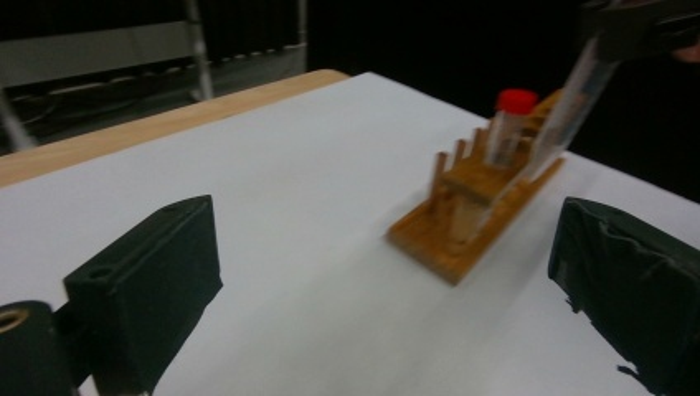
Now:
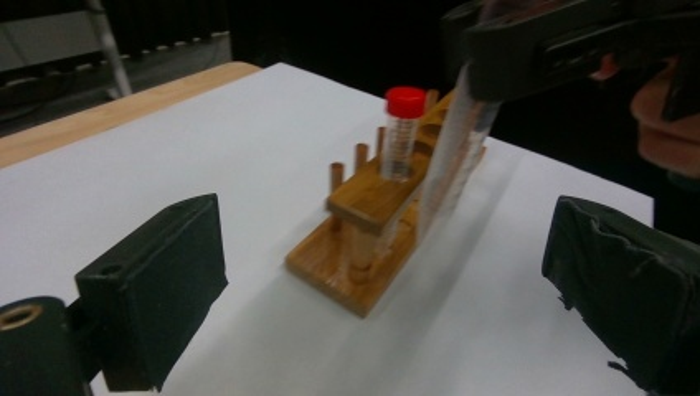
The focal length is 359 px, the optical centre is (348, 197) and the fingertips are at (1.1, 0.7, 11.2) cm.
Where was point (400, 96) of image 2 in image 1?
[512, 96]
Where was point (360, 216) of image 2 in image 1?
[473, 190]
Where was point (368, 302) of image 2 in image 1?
[461, 272]
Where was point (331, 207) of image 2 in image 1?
[443, 184]
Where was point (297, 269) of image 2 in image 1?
[397, 241]
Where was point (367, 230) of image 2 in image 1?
[478, 201]
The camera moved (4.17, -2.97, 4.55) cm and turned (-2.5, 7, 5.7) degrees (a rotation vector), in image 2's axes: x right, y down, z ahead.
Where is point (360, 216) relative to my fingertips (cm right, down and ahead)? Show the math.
Match in image 1: (473, 190)
Lens distortion: small
With the camera's turn undone = (473, 190) rotated by (2.5, -7, -5.7) degrees = (424, 165)
Parallax in x = 424 - 360 = 64 px
Pixels from centre = 424 - 348 = 76 px
Depth = (focal length * move right - pixels from centre * move ahead) / parallax = (359 * 4.17 - 76 * 4.55) / 64 = (1497.03 - 345.8) / 64 = 1151.23 / 64 = 18.0 cm
Right of the camera = (x - centre x) * depth / focal length = (360 - 348) * 18.0 / 359 = 0.6 cm
Down from the camera = (y - centre y) * depth / focal length = (216 - 197) * 18.0 / 359 = 1.0 cm
From the fingertips = (right, down, depth) - fingertips = (0.6, 1.0, 18.0) - (1.1, 0.7, 11.2) = (-0.5, 0.3, 6.8) cm
If I closed now, would that point be between the fingertips? no
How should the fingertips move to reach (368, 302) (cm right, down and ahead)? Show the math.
Match in image 1: (461, 272)
Lens distortion: small
With the camera's turn undone = (461, 272) rotated by (2.5, -7, -5.7) degrees = (420, 245)
Parallax in y = 245 - 302 = -57 px
Pixels from centre = 245 - 197 = 48 px
Depth = (focal length * move down - pixels from centre * move ahead) / parallax = (359 * (-2.97) - 48 * 4.55) / (-57) = (-1066.23 - 218.4) / (-57) = -1284.63 / (-57) = 22.5 cm
Right of the camera = (x - centre x) * depth / focal length = (368 - 348) * 22.5 / 359 = 1.3 cm
Down from the camera = (y - centre y) * depth / focal length = (302 - 197) * 22.5 / 359 = 6.6 cm
From the fingertips = (right, down, depth) - fingertips = (1.3, 6.6, 22.5) - (1.1, 0.7, 11.2) = (0.2, 5.9, 11.3) cm
If I closed now, would that point be between the fingertips? no
